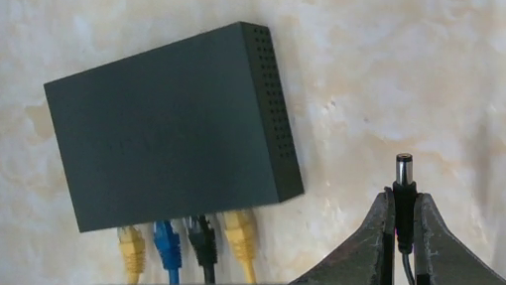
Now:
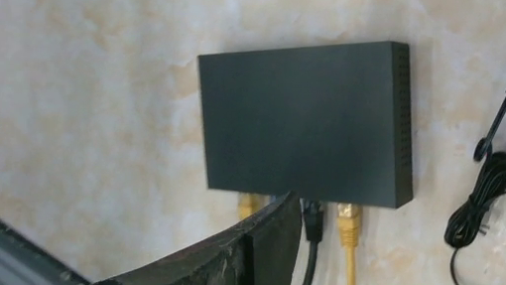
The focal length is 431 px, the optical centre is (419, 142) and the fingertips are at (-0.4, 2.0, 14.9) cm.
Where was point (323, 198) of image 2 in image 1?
[206, 212]
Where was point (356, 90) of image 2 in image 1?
[215, 83]
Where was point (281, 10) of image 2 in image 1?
[133, 20]
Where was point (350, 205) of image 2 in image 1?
[236, 212]
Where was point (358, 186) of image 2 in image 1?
[239, 190]
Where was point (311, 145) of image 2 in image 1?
[180, 156]
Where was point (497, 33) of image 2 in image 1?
out of view
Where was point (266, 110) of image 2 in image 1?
[125, 128]
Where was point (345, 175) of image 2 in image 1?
[223, 182]
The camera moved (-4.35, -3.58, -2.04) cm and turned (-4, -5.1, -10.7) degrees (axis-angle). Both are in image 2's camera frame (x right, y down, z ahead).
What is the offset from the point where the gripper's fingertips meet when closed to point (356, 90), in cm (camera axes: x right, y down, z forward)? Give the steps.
In image 1: (215, 83)
Lens distortion: small
Without the rotation = (215, 83) rotated by (4, 5.1, 10.7) degrees = (274, 22)
Parallax in x = 274 − 356 = -82 px
Pixels from centre = 274 − 419 = -145 px
Depth = (focal length × move right − pixels from centre × move ahead) ÷ parallax = (431 × (-4.35) − (-145) × (-2.04)) ÷ (-82) = (-1874.85 − 295.8) ÷ (-82) = -2170.65 ÷ (-82) = 26.5 cm
Right of the camera = (x − centre x) × depth ÷ focal length = (356 − 419) × 26.5 ÷ 431 = -3.9 cm
Down from the camera = (y − centre y) × depth ÷ focal length = (90 − 142) × 26.5 ÷ 431 = -3.2 cm
From the fingertips = (right, down, depth) − fingertips = (-3.9, -3.2, 26.5) − (-0.4, 2.0, 14.9) = (-3.5, -5.2, 11.6) cm
Would closing now pinch that exact spot? no
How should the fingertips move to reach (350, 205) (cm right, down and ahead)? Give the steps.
In image 1: (236, 212)
Lens distortion: small
Without the rotation = (236, 212) rotated by (4, 5.1, 10.7) degrees = (274, 150)
Parallax in x = 274 − 350 = -76 px
Pixels from centre = 274 − 419 = -145 px
Depth = (focal length × move right − pixels from centre × move ahead) ÷ parallax = (431 × (-4.35) − (-145) × (-2.04)) ÷ (-76) = (-1874.85 − 295.8) ÷ (-76) = -2170.65 ÷ (-76) = 28.6 cm
Right of the camera = (x − centre x) × depth ÷ focal length = (350 − 419) × 28.6 ÷ 431 = -4.6 cm
Down from the camera = (y − centre y) × depth ÷ focal length = (205 − 142) × 28.6 ÷ 431 = 4.2 cm
From the fingertips = (right, down, depth) − fingertips = (-4.6, 4.2, 28.6) − (-0.4, 2.0, 14.9) = (-4.2, 2.2, 13.7) cm
Would closing now pinch that exact spot? no
